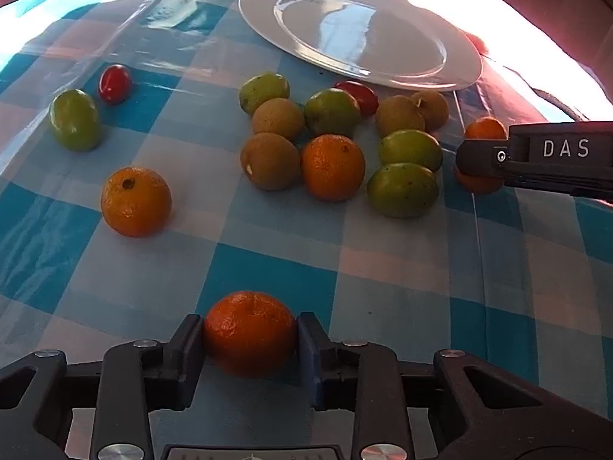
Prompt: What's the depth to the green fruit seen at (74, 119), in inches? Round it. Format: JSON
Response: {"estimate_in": 8}

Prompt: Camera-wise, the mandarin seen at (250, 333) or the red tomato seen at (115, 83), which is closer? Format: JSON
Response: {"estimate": "mandarin"}

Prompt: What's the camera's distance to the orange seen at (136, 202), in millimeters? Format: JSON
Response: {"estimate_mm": 183}

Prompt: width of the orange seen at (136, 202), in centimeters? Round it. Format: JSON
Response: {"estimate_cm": 3}

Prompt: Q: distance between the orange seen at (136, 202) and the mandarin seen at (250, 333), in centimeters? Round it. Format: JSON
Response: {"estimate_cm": 8}

